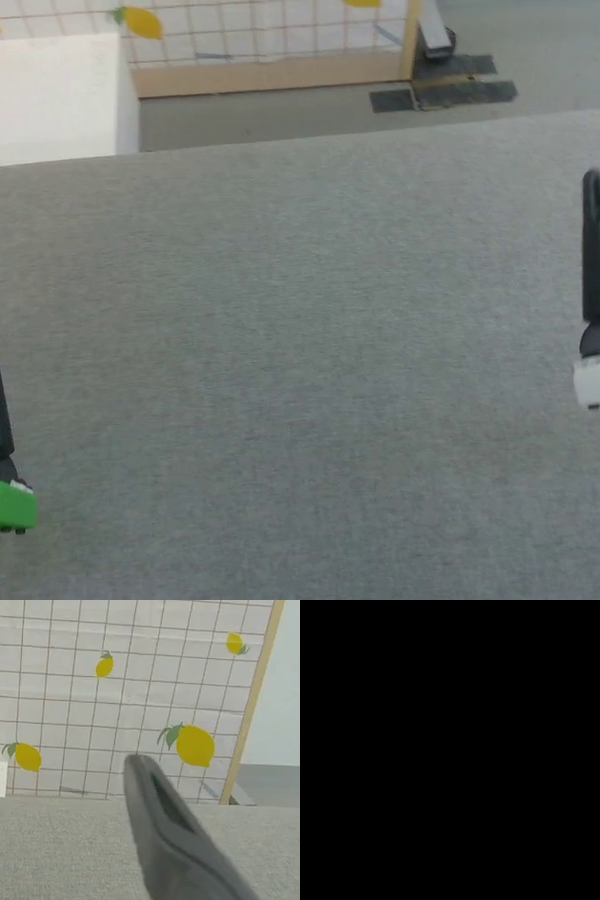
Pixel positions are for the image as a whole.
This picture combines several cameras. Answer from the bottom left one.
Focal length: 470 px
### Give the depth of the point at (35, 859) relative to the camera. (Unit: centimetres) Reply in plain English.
The estimated depth of the point at (35, 859) from the camera is 32.7 centimetres.

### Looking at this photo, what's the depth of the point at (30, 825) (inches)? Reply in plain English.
The point at (30, 825) sits 14.6 inches from the camera.

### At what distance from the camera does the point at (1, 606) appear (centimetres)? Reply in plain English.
Seen from the camera, the point at (1, 606) lies at a depth of 76.2 centimetres.

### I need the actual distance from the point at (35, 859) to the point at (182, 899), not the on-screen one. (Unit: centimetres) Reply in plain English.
A string stretched from the point at (35, 859) to the point at (182, 899) would measure 26.7 centimetres.

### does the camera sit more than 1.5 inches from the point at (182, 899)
Yes.

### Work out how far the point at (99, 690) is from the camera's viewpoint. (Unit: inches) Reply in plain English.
The depth of the point at (99, 690) is 34.6 inches.

